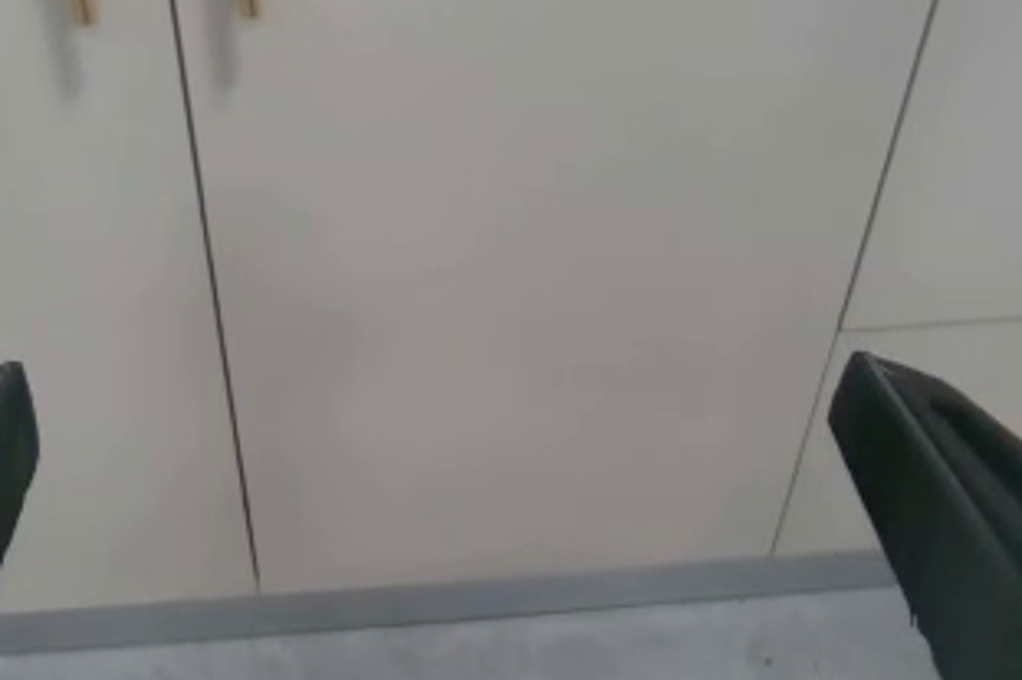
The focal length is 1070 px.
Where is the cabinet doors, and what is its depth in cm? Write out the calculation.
Pixel: (530, 169)
Edge pixels: (211, 213), (865, 213)
Apparent span = 865 - 211 = 654 px
True span ≈ 40.5 cm
Distance from the camera = focal length · true span / apparent span = 1070 · 40.5 / 654 = 66.3 cm
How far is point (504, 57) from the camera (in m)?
0.58
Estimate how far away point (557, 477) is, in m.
0.80
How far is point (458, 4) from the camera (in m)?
0.56
